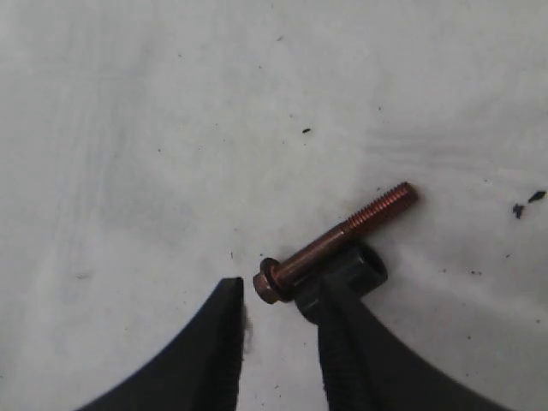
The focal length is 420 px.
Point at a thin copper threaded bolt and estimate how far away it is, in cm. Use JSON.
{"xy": [276, 278], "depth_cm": 16.9}
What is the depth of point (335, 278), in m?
0.16
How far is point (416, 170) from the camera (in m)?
0.15
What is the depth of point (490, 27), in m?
0.14
